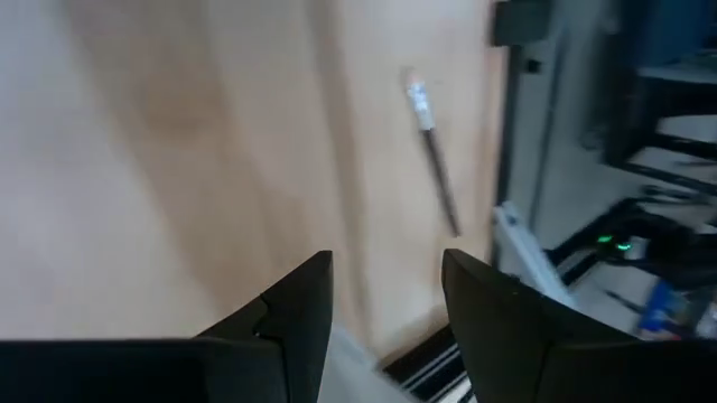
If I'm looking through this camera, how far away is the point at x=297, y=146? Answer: The camera is 18.4 centimeters from the point at x=297, y=146.
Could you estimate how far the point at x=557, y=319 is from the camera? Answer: 6.4 centimeters, roughly.
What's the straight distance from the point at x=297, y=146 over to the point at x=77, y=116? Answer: It's about 8.9 centimeters.
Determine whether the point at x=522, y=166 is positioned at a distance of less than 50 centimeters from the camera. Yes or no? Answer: yes
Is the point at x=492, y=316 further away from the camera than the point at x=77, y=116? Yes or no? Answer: no
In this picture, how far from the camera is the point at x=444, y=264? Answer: Somewhere near 10.6 centimeters.
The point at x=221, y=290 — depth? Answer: Approximately 19.1 centimeters.
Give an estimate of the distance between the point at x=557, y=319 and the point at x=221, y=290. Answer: They're about 16.9 centimeters apart.
